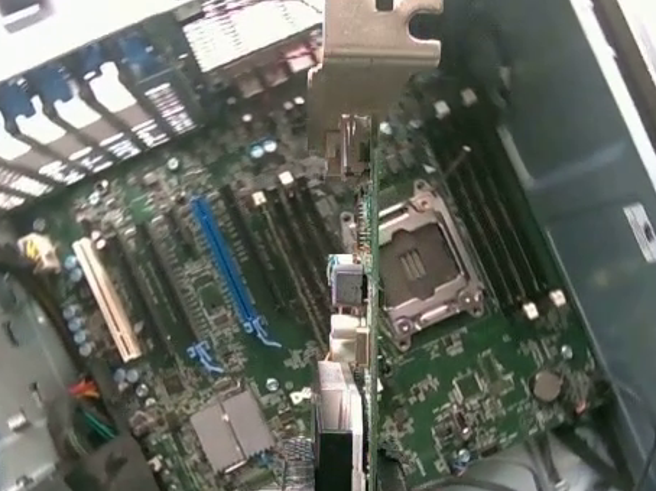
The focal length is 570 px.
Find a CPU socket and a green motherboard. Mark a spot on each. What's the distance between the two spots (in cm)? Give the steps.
CPU socket: pixel (429, 280), depth: about 38.8 cm
Green motherboard: pixel (216, 230), depth: about 38.0 cm
Gap in the image plane: about 14.8 cm
Depth gap = 38.8 - 38.0 = 0.8 cm
Straight-line distance = sqrt(gap in the image plane^2 + depth gap^2) = sqrt(14.8^2 + 0.8^2) = 14.8 cm
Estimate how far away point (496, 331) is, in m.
0.393
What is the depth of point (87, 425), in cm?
34.5
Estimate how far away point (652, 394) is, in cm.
34.2
